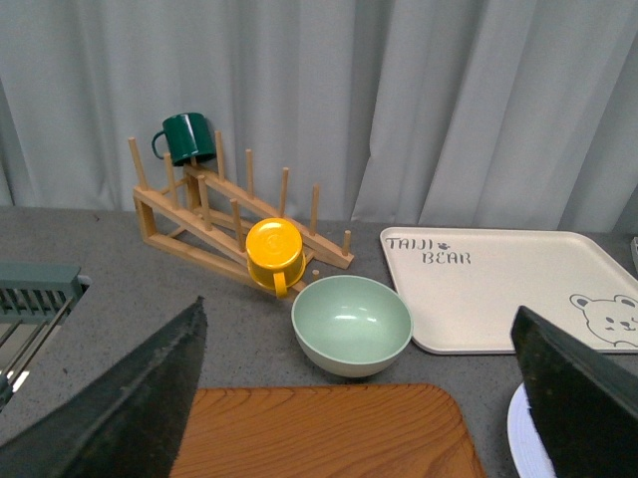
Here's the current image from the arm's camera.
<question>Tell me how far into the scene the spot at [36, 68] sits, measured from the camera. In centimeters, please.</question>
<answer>Roughly 59cm.</answer>
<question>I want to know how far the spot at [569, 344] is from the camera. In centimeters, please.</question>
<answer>Somewhere near 8cm.</answer>
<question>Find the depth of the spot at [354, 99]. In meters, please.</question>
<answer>0.63m.</answer>
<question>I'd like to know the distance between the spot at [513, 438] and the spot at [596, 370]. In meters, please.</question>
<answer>I'd say 0.36m.</answer>
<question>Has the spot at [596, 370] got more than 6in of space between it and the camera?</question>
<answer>no</answer>
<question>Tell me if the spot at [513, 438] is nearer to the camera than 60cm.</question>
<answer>yes</answer>
